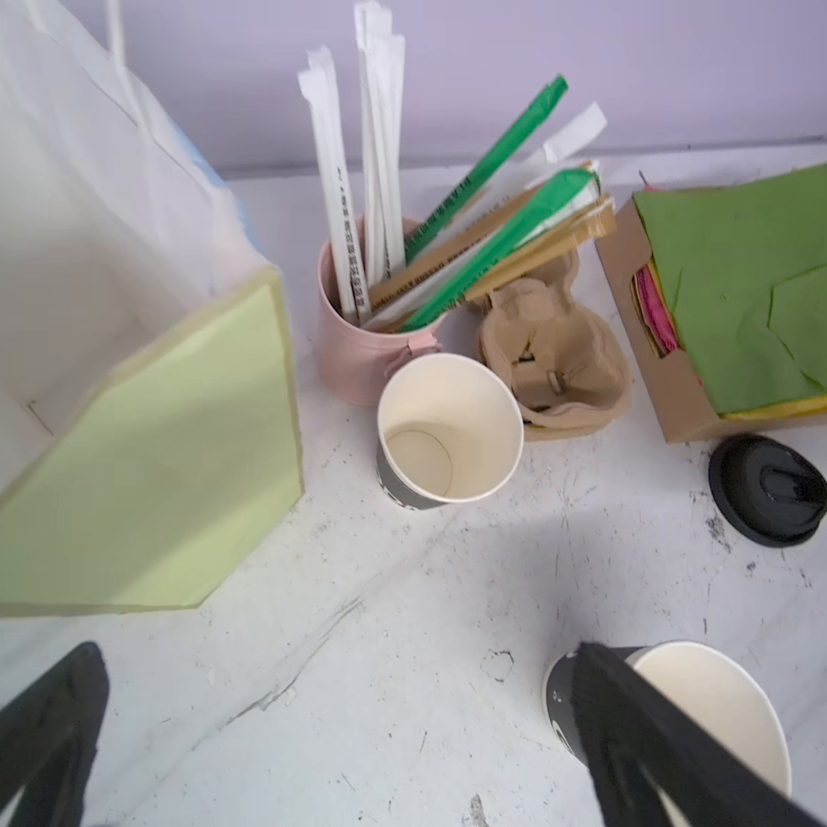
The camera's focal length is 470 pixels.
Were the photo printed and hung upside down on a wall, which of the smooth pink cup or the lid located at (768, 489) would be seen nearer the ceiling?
the lid
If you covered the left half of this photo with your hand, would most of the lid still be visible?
yes
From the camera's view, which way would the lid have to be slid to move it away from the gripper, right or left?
right
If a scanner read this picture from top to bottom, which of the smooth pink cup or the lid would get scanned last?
the lid
